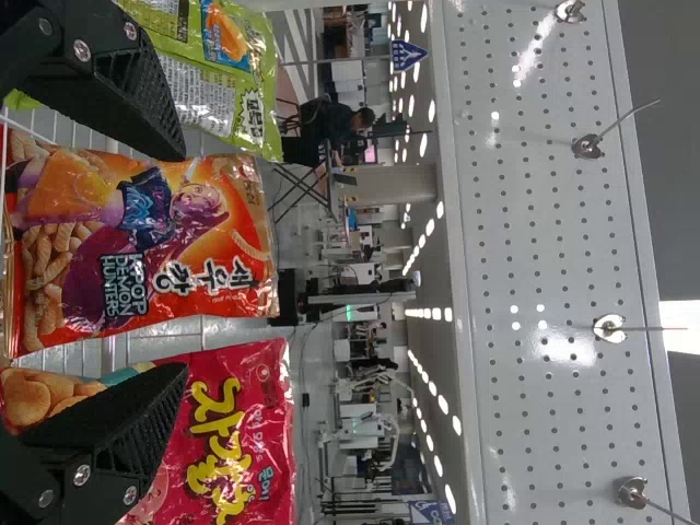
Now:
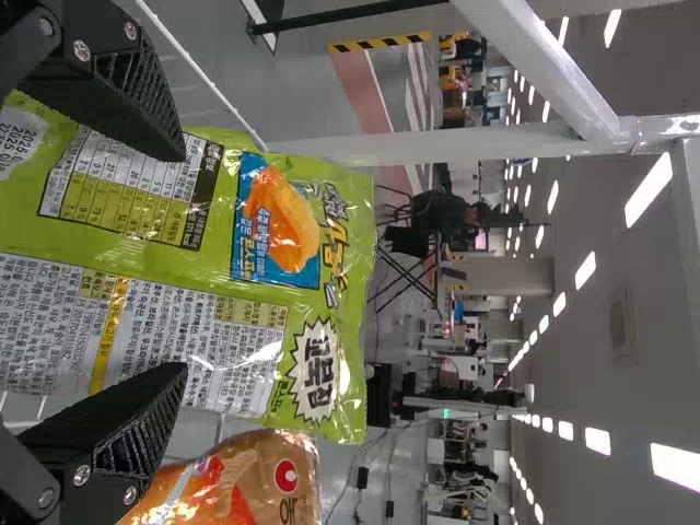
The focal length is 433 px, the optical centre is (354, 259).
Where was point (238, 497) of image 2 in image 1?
[222, 174]
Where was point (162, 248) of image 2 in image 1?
[168, 39]
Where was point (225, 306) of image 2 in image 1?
[204, 74]
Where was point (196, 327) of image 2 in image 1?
[192, 82]
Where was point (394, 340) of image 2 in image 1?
[294, 251]
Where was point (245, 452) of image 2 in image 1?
[221, 158]
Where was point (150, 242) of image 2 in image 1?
[162, 35]
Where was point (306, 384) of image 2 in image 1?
[249, 122]
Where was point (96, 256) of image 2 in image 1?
hidden
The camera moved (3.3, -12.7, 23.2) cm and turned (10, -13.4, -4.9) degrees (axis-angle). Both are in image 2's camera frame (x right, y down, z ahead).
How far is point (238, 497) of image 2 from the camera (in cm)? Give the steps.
Same point in image 1: (222, 174)
Lens distortion: small
Corrected for the turn = (222, 174) rotated by (-10, 13.4, 4.9) degrees = (333, 247)
Disparity in y = 247 - 497 = -250 px
Pixels from centre = 247 - 259 = -12 px
Depth = (focal length × move down - pixels from centre × move ahead) / disparity = (433 × (-12.7) - (-12) × 23.2) / (-250) = (-5499.1 - (-278.4)) / (-250) = -5220.7 / (-250) = 20.9 cm
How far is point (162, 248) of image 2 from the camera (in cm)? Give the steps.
Same point in image 1: (168, 39)
Lens distortion: small
Corrected for the turn = (168, 39) rotated by (-10, 13.4, 4.9) degrees = (301, 128)
Disparity in x = 301 - 162 = 139 px
Pixels from centre = 301 - 354 = -53 px
Depth = (focal length × move right - pixels from centre × move ahead) / disparity = (433 × 3.3 - (-53) × 23.2) / 139 = (1428.9 - (-1229.6)) / 139 = 2658.5 / 139 = 19.1 cm
